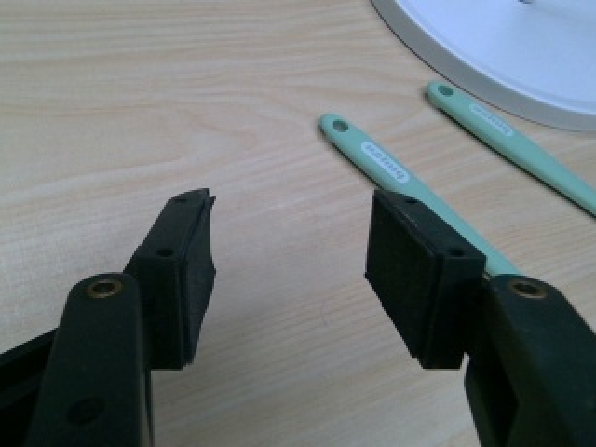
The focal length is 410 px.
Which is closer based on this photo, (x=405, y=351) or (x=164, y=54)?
(x=405, y=351)

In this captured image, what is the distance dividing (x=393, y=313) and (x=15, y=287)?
11.0cm

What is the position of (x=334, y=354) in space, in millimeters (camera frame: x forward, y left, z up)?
(135, -12, -44)

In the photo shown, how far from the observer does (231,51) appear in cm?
19.1

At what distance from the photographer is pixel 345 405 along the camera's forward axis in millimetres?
129

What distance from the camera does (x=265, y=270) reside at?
142 millimetres

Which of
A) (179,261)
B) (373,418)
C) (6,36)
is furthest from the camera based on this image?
(6,36)

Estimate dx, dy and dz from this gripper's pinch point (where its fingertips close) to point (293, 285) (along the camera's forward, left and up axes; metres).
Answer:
(0.029, 0.002, -0.014)

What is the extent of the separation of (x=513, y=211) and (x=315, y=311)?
110 mm

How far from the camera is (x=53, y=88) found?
0.153m

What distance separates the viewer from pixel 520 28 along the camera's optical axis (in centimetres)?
25.0

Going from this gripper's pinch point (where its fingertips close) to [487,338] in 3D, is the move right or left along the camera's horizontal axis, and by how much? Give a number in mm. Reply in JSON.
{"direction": "right", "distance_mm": 35}

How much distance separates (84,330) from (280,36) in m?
0.185

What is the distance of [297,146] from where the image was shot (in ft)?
0.569

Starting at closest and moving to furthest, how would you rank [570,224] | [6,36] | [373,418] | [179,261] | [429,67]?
[179,261] → [373,418] → [6,36] → [570,224] → [429,67]

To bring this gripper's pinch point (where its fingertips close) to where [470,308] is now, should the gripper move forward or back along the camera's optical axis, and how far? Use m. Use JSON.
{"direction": "back", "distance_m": 0.031}

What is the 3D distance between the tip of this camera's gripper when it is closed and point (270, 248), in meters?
0.035

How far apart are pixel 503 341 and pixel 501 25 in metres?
0.240

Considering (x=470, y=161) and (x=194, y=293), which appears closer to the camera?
(x=194, y=293)

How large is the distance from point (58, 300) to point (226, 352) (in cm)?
5.4

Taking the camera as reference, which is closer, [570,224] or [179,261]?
[179,261]

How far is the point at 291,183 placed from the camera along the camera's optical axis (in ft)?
0.536

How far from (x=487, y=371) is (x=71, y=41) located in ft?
0.630

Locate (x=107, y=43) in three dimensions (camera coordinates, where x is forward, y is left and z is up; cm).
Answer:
(17.2, 8.4, 8.0)

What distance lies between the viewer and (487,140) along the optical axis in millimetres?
204

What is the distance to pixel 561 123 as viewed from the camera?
226 millimetres

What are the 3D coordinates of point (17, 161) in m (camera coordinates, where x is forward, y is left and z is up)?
(0.135, 0.100, 0.022)
